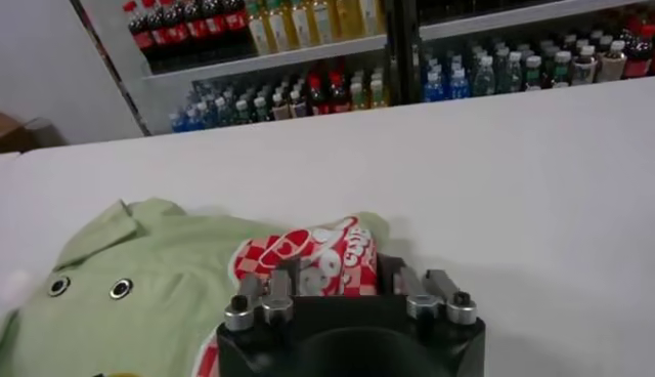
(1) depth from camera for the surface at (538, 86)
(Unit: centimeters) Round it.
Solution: approximately 104 centimeters
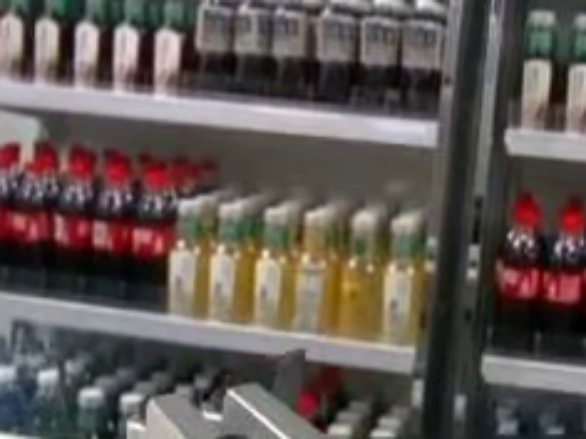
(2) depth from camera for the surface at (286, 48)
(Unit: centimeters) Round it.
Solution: approximately 139 centimeters
